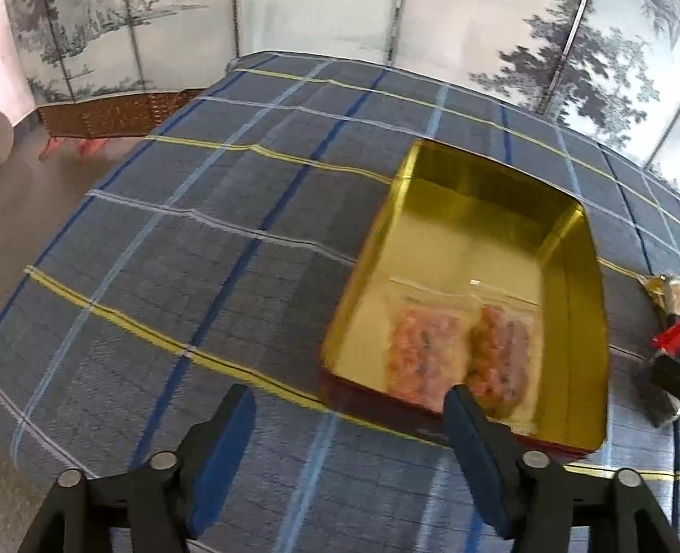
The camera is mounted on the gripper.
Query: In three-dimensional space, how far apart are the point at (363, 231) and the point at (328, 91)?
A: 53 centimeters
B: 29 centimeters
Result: B
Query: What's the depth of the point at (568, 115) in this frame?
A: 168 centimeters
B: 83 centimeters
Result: B
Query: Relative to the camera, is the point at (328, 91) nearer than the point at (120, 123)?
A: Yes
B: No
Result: A
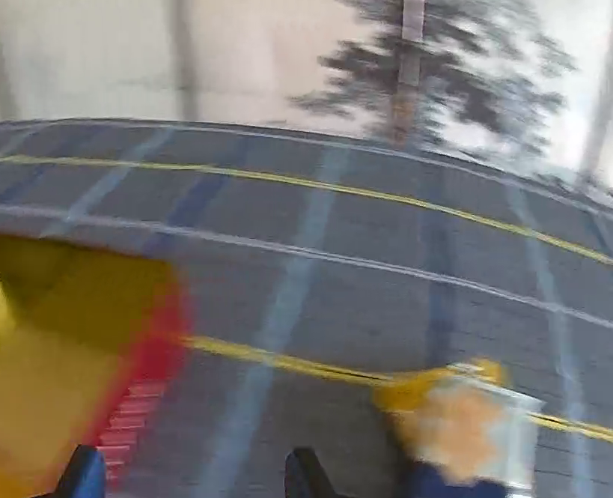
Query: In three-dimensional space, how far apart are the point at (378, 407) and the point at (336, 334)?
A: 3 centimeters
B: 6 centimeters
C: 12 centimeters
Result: B
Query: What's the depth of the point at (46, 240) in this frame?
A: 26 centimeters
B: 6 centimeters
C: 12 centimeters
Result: A
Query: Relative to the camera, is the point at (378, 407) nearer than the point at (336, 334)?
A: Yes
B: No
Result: A
